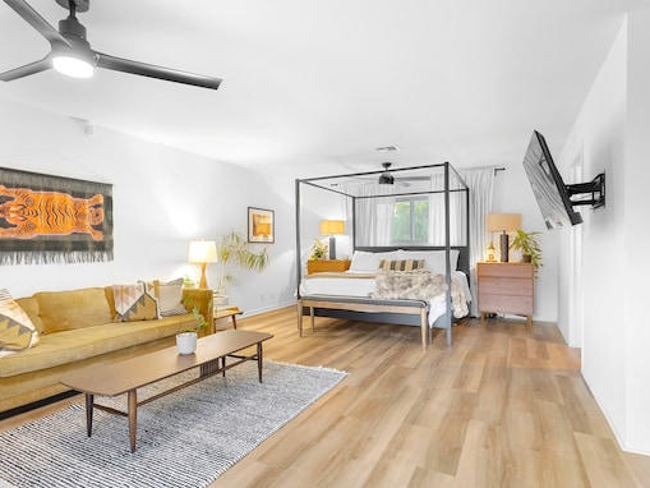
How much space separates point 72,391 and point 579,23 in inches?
168

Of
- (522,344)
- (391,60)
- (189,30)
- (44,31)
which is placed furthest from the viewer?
(522,344)

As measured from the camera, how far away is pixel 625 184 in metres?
2.21

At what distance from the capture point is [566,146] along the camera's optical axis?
4778 mm

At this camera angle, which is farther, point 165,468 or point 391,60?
point 391,60

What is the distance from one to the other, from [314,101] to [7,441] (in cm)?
326

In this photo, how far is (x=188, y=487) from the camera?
70.8 inches

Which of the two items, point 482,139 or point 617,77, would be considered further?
point 482,139

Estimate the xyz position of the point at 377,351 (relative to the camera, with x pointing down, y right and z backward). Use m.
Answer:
(1.15, 0.55, -4.16)

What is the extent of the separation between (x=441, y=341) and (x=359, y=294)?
3.60 ft

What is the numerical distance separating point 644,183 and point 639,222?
0.21 meters

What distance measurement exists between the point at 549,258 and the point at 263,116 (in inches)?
181

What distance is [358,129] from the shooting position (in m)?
4.31

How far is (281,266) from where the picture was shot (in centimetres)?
713

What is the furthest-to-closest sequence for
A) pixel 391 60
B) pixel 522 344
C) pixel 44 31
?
pixel 522 344 > pixel 391 60 > pixel 44 31

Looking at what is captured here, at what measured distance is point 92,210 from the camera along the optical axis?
398cm

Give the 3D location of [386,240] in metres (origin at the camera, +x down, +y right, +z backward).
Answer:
(-0.05, 1.10, -7.19)

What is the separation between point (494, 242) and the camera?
6.22 meters

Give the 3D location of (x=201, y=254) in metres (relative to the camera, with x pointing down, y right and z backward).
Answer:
(0.14, -1.57, -4.86)

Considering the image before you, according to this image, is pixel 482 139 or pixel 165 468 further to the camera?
pixel 482 139

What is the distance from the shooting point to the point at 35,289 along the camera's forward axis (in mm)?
3501

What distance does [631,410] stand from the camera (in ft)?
7.16

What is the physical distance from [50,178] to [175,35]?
222 cm
